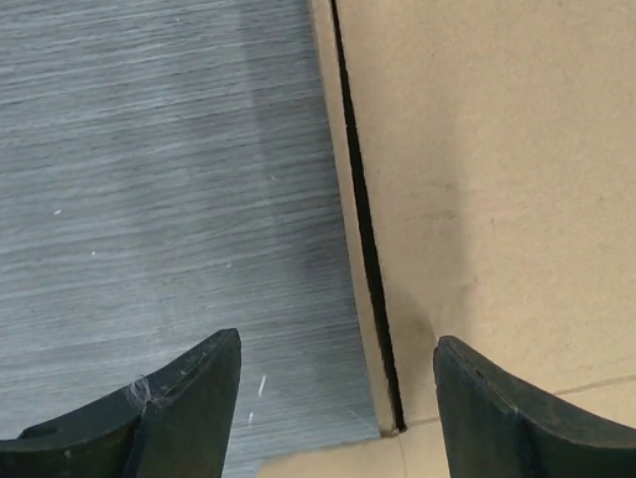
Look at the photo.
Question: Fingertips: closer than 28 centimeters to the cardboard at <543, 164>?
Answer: yes

